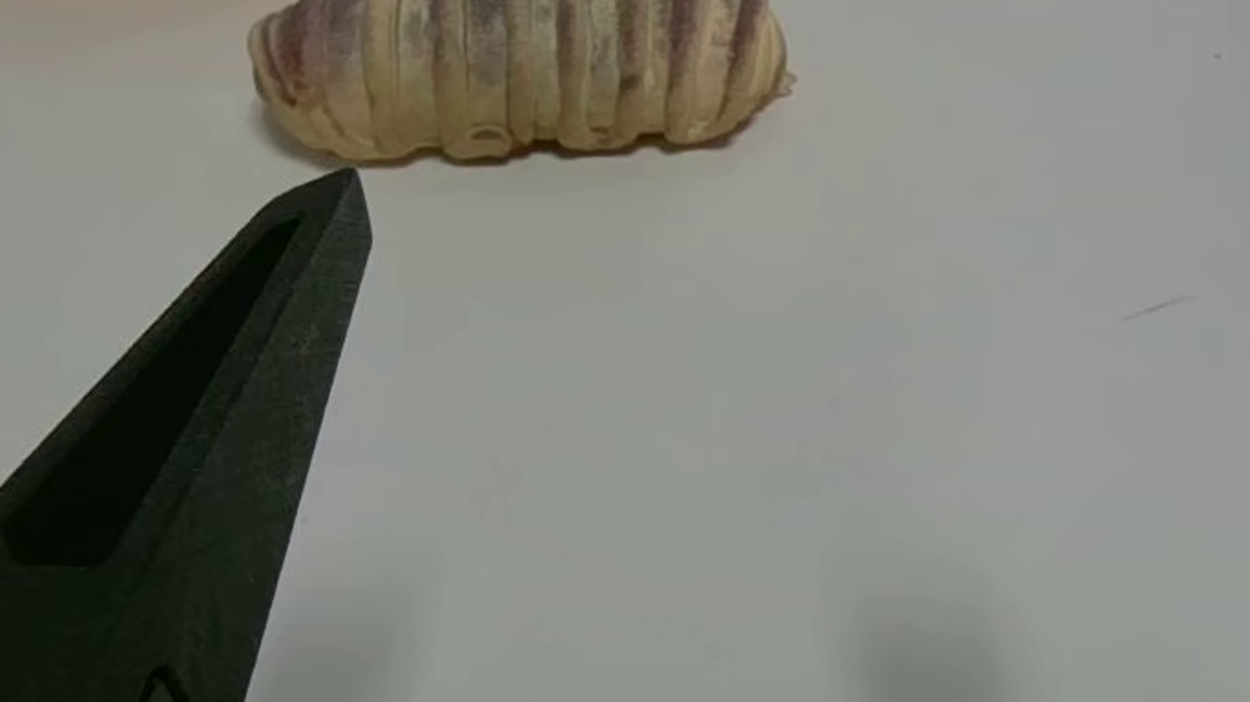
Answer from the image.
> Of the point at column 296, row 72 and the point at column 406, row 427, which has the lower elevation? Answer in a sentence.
The one that's lower is the point at column 406, row 427.
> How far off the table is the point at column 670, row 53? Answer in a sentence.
Measured up from the table, the point at column 670, row 53 is at 2.8 cm.
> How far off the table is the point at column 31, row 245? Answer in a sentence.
The point at column 31, row 245 is 0.0 cm above the table.
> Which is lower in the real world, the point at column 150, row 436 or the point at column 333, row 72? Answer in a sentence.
The one that's lower is the point at column 333, row 72.
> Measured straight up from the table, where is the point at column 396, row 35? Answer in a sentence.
The point at column 396, row 35 is 3.8 cm above the table.
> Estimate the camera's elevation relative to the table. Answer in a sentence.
The lens's height over the table is 19.3 cm.
